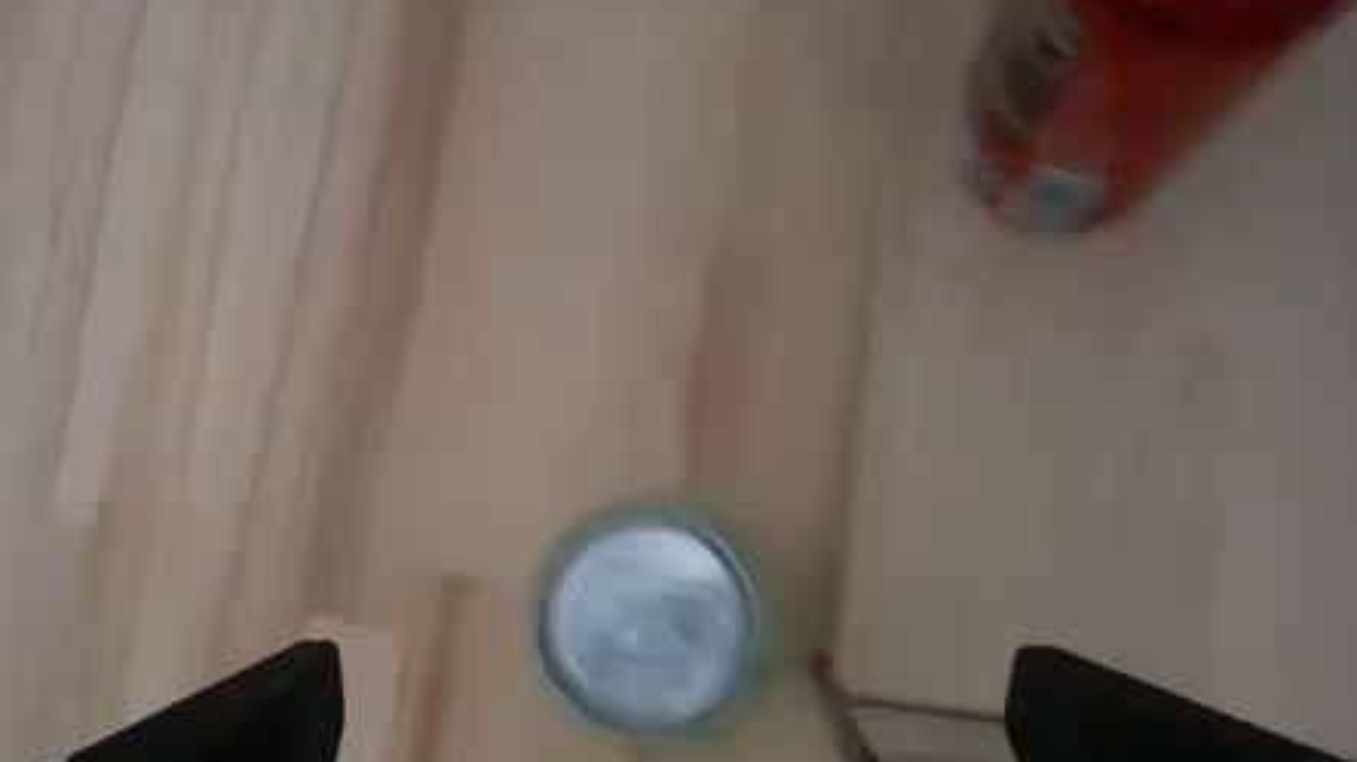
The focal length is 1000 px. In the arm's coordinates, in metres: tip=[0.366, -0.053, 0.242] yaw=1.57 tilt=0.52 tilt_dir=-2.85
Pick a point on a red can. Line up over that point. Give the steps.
Red can: at (1128, 44)
Where the gripper would land: (729, 684)
Offset right in the picture ≈ 0.084 m
Offset up in the picture ≈ 0.128 m
Picture right, in the arm's axes = (cos(yaw), sin(yaw)) = (cos(1.57), sin(1.57)) = (0.001, 1.000)
Picture up, in the arm's axes = (-sin(yaw), cos(yaw)) = (-1.000, 0.001)
Move = offset right × picture right + offset up × picture up = 0.084 × (0.001, 1.000) + 0.128 × (-1.000, 0.001) = (-0.128, 0.084) m
New position = tip + move = (0.366, -0.053) + (-0.128, 0.084) = (0.238, 0.031) m
Length of the move = √((-0.128)² + 0.084²) = 0.153 m
Lined up before moving (within 0.02 m)? 0.153 ≥ 0.02, so no
